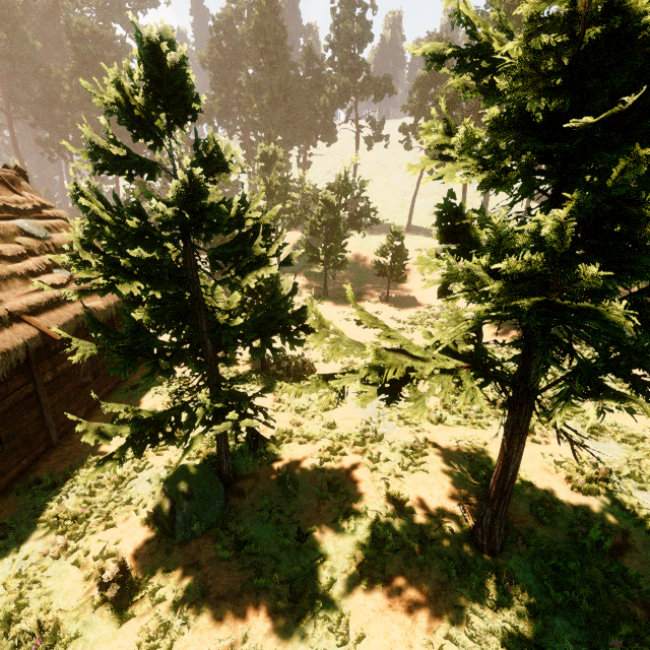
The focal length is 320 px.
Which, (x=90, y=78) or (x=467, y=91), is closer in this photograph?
(x=467, y=91)

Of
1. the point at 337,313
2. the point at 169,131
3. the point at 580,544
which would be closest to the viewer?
the point at 169,131

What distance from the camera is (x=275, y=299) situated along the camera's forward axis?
7.13 meters

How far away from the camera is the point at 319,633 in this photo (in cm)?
542

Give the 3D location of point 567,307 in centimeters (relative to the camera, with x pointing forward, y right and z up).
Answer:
(266, 198, 15)

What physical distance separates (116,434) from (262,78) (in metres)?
65.7

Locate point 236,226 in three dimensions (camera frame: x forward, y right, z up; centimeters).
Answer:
(600, -164, 181)

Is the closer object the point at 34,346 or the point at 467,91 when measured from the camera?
the point at 467,91

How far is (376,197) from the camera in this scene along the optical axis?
65188 mm

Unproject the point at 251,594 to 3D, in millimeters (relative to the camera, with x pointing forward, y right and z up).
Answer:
(5922, -1342, -4913)

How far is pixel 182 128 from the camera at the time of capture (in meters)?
5.59

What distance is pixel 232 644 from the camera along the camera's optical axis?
5242 mm

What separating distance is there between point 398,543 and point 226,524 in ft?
11.9

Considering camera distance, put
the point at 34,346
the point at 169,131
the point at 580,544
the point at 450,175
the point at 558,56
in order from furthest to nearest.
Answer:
the point at 34,346 → the point at 580,544 → the point at 169,131 → the point at 450,175 → the point at 558,56

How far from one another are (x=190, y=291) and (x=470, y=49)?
584 centimetres

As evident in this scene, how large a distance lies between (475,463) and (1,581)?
10336 millimetres

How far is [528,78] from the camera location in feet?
8.86

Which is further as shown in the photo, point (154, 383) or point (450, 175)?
point (154, 383)

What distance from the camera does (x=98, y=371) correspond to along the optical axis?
11.8m

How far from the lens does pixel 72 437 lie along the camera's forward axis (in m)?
9.99

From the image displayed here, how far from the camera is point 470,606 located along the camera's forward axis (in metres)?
5.60

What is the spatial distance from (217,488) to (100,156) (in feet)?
23.0

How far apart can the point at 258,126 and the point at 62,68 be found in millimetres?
45410
